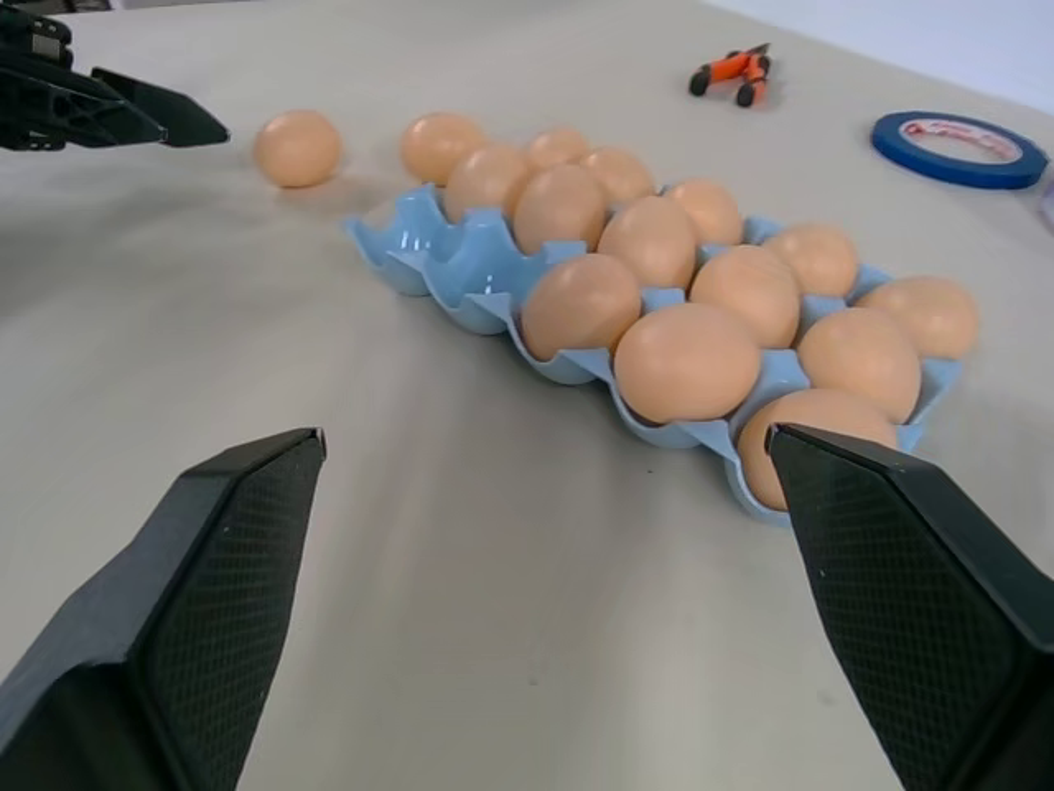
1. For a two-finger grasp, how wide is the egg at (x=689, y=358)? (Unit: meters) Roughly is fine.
0.05 m
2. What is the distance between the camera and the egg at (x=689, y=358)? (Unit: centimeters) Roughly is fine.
21 cm
